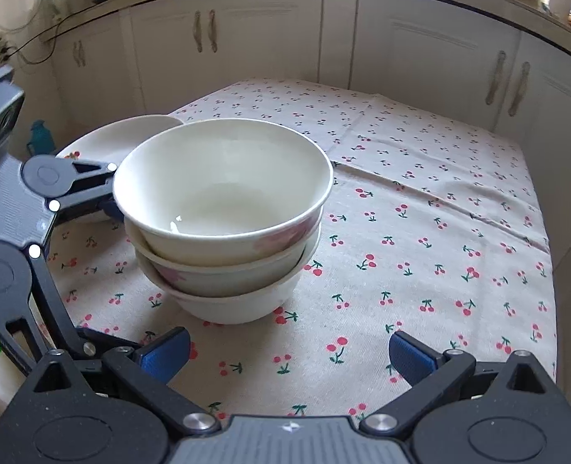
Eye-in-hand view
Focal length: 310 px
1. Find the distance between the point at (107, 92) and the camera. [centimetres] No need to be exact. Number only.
115
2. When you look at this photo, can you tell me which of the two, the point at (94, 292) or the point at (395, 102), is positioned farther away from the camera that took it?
point at (395, 102)
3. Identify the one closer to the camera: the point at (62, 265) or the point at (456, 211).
point at (62, 265)
